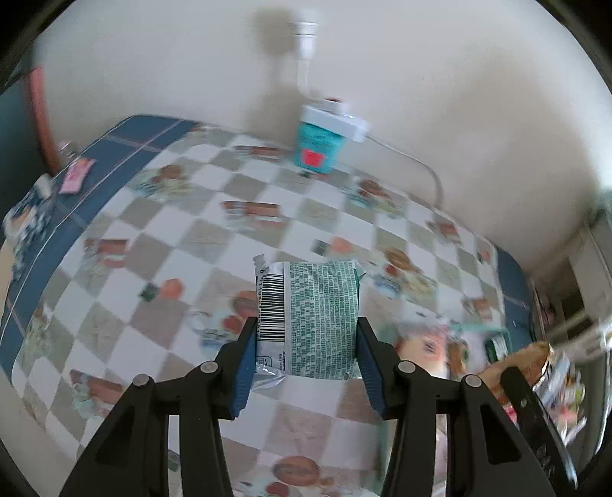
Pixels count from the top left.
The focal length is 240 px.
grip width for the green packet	4.8 centimetres
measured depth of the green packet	11.2 centimetres
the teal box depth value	38.7 centimetres
